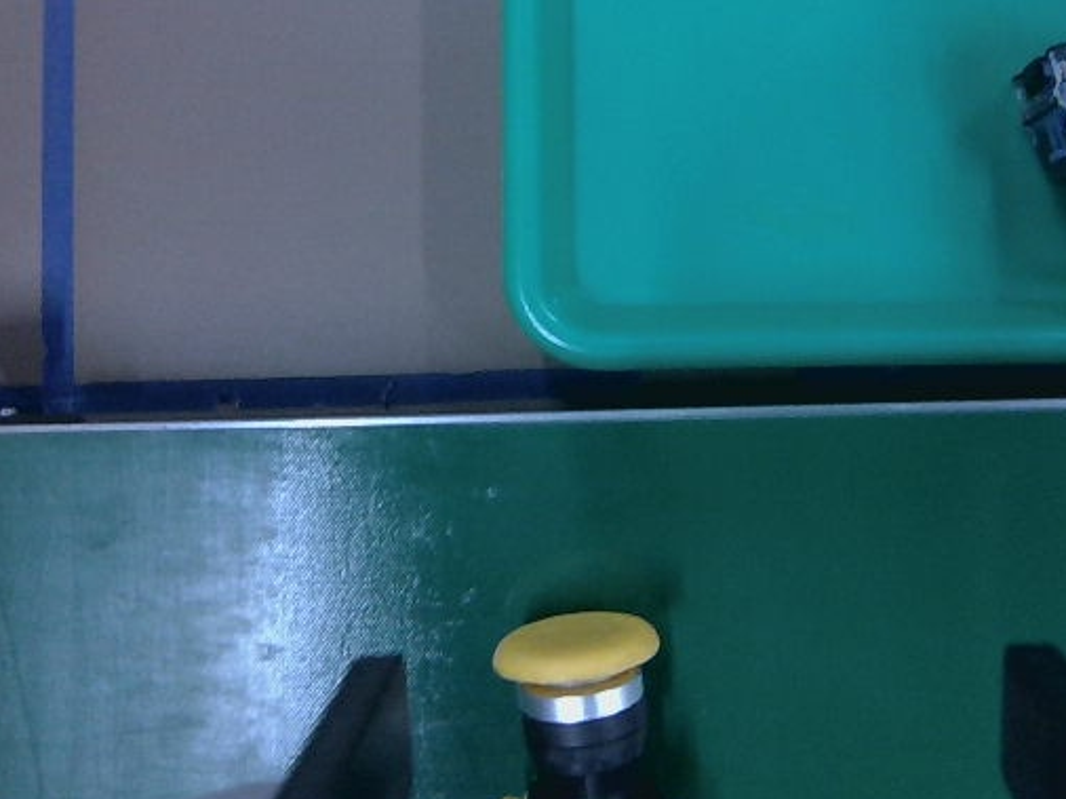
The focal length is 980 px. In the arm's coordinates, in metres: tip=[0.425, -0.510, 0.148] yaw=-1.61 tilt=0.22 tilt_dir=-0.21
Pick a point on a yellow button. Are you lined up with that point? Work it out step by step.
Yellow button: pixel (571, 650)
Spot straight below the gripper: (661, 585)
Gap right in the image ≈ -0.023 m
Gap up in the image ≈ -0.012 m
Image right, in the arm's axes = (cos(yaw), sin(yaw)) = (cos(-1.61), sin(-1.61)) = (-0.039, -0.999)
Image up, in the arm's axes = (-sin(yaw), cos(yaw)) = (0.999, -0.039)
Move = gap right × image right + gap up × image up = -0.023 × (-0.039, -0.999) + (-0.012) × (0.999, -0.039) = (-0.011, 0.023) m
Target = tip + move = (0.425, -0.510) + (-0.011, 0.023) = (0.414, -0.487) m
Length of the move = √((-0.011)² + 0.023²) = 0.025 m
Lined up (within 0.02 m)? 0.025 ≥ 0.02, so no
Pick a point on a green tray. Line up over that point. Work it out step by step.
Green tray: pixel (774, 17)
Spot straight below the gripper: (661, 585)
Gap right in the image ≈ 0.044 m
Gap up in the image ≈ 0.172 m
Image right, in the arm's axes = (cos(yaw), sin(yaw)) = (cos(-1.61), sin(-1.61)) = (-0.039, -0.999)
Image up, in the arm's axes = (-sin(yaw), cos(yaw)) = (0.999, -0.039)
Move = gap right × image right + gap up × image up = 0.044 × (-0.039, -0.999) + 0.172 × (0.999, -0.039) = (0.170, -0.051) m
Target = tip + move = (0.425, -0.510) + (0.170, -0.051) = (0.595, -0.561) m
Length of the move = √(0.170² + (-0.051)²) = 0.177 m
Lined up before the move (within 0.02 m)? 0.177 ≥ 0.02, so no
